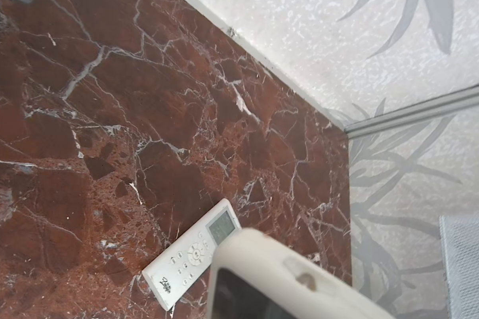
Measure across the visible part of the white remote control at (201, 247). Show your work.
Actual size ≈ 15.5 cm
Endpoints: (153, 292), (236, 216)
Apparent size = √((236 - 153)² + (292 - 216)²) = 113 px
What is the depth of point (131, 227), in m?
0.307
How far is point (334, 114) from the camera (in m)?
0.744
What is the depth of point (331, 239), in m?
0.627
